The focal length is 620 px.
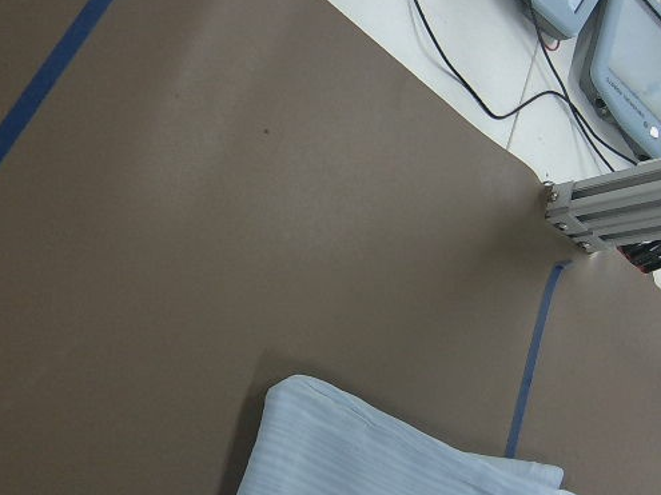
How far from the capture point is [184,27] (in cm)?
36.9

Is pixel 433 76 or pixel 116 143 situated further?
pixel 433 76

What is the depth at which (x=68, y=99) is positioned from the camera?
32.4 cm

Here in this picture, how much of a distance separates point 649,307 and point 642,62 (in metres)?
0.388

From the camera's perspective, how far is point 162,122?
13.86 inches

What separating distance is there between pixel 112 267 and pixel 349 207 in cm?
16.3

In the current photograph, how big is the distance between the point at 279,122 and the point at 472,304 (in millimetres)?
200

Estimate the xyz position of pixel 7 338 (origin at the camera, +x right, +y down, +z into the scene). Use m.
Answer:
(-0.154, 0.043, 0.292)

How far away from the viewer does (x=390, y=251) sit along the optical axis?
1.425 ft

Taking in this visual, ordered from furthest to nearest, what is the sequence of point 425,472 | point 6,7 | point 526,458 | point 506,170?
point 506,170, point 526,458, point 425,472, point 6,7

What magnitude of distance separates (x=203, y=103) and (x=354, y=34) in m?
0.138

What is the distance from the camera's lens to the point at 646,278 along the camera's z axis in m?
0.610

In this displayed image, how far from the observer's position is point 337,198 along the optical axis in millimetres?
415

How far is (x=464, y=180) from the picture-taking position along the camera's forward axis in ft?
1.595

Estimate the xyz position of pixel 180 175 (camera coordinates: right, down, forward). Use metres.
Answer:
(-0.086, -0.042, 0.354)

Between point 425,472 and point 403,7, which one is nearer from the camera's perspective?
point 425,472

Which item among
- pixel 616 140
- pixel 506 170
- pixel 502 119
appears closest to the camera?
pixel 506 170

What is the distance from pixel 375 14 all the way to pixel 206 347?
1.310ft

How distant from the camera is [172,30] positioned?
364 mm

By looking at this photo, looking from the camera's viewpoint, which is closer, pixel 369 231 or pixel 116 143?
pixel 116 143

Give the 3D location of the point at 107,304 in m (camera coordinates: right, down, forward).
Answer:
(-0.116, 0.030, 0.320)

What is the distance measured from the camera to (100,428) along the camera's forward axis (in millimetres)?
310

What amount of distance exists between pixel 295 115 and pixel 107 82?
122 mm
